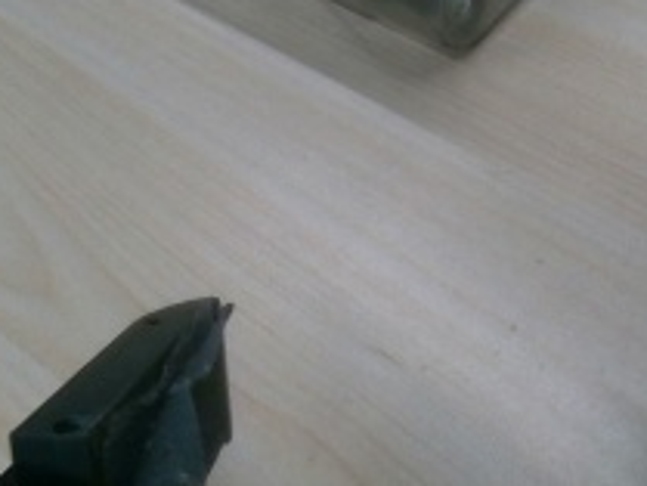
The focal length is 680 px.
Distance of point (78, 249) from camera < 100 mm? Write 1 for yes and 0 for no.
0
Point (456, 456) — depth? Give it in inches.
Roughly 4.5 in from the viewpoint.
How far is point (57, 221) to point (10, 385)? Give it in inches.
About 1.6 in, straight-line.
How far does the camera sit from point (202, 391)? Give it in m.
Estimated at 0.085 m.
